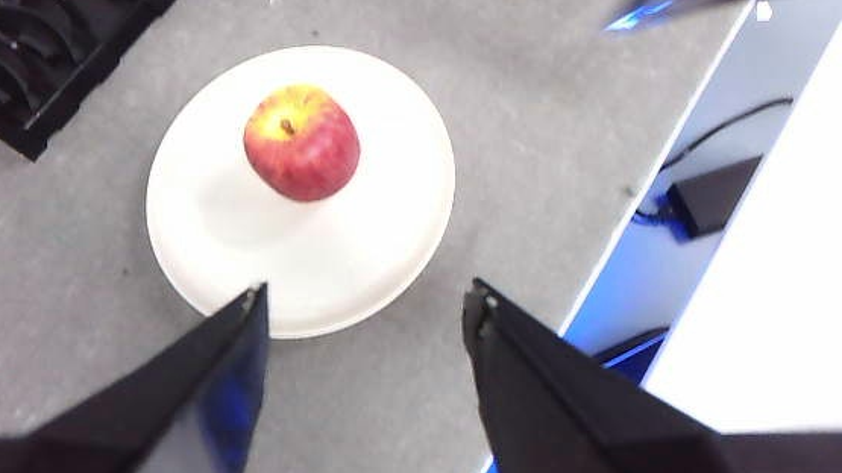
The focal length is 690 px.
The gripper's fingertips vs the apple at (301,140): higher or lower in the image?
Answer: Lower.
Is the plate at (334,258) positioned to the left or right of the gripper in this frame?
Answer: Left.
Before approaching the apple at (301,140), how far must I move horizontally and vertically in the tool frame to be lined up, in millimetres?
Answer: Left 39 millimetres; down 56 millimetres.
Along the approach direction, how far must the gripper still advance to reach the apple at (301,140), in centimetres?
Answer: 26.8 centimetres.
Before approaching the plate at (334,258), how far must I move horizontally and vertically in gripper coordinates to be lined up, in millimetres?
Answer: Left 22 millimetres; down 141 millimetres.
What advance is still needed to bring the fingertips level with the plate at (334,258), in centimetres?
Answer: 28.2 centimetres.
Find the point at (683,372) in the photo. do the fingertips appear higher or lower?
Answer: Higher.
